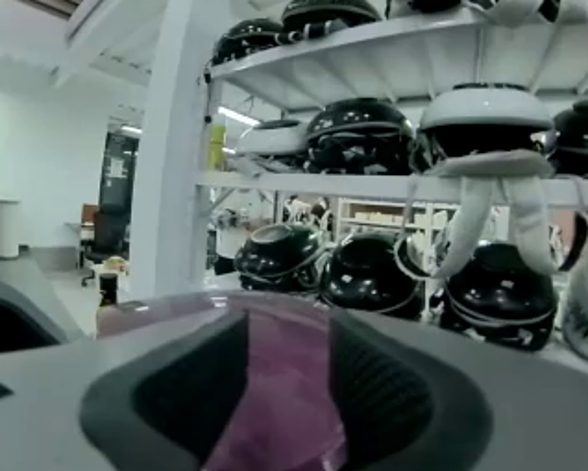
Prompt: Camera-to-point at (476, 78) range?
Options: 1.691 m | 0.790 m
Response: 0.790 m

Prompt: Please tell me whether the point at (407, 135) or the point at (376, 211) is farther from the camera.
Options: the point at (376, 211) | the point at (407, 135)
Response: the point at (376, 211)

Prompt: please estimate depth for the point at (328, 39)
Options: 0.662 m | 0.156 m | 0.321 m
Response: 0.662 m

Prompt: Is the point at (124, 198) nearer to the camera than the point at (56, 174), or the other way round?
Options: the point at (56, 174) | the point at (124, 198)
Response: the point at (56, 174)

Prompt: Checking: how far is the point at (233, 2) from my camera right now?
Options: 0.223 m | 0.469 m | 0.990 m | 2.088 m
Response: 0.990 m

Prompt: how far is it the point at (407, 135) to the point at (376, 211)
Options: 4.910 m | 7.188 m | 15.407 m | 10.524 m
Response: 4.910 m

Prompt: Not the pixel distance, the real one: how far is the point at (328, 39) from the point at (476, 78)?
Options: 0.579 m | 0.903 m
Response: 0.579 m

